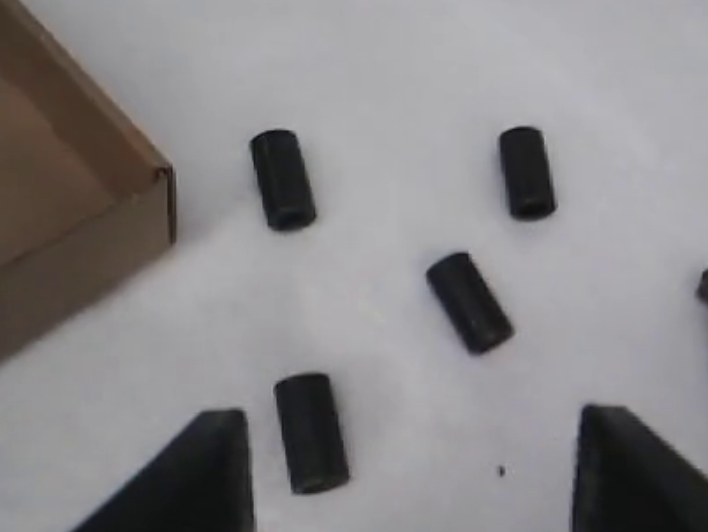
What's the as-the-crow-flies distance from the spot at pixel <64, 242> to the box wall at <13, 305>, in inches?
0.9 in
the depth at the box wall at <13, 305>?
A: 9.6 in
B: 33.6 in
C: 5.1 in
D: 17.9 in
A
Farther one, the spot at pixel <64, 242> or the spot at pixel <265, 85>?
A: the spot at pixel <64, 242>
B: the spot at pixel <265, 85>
B
